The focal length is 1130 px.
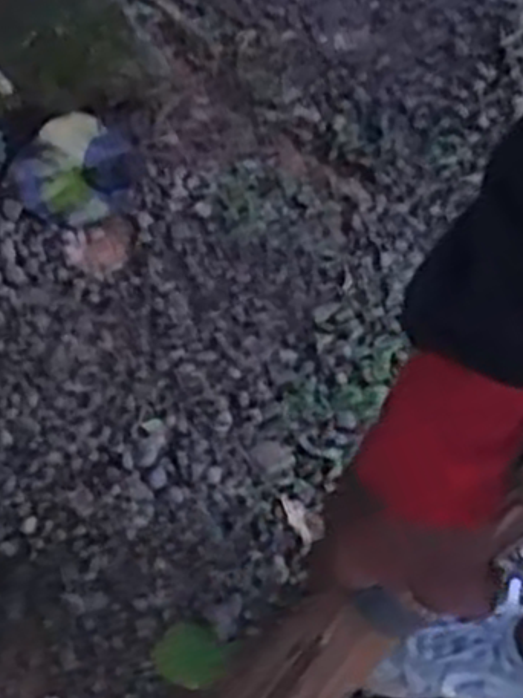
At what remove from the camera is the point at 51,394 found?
118.0 cm

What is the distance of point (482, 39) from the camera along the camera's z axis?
175.6 cm

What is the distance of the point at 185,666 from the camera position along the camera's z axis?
1.076 meters

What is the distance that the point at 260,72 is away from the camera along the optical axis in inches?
65.47

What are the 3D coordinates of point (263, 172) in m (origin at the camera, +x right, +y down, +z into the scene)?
(0.002, -0.233, 1.488)

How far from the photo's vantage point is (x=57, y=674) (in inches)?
40.99

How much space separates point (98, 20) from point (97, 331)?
371 mm

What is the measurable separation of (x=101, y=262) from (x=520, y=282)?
0.857m

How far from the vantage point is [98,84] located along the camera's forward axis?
1.278m

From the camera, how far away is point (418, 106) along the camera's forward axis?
65.60 inches

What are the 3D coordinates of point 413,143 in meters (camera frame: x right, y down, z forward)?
(0.210, -0.289, 1.606)

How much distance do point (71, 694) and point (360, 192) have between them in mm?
765

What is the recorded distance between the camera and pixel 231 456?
3.929ft

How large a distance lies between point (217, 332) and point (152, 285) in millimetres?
93

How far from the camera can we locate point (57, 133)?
1.281m

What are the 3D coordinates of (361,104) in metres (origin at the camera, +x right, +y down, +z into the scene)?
(0.144, -0.356, 1.659)
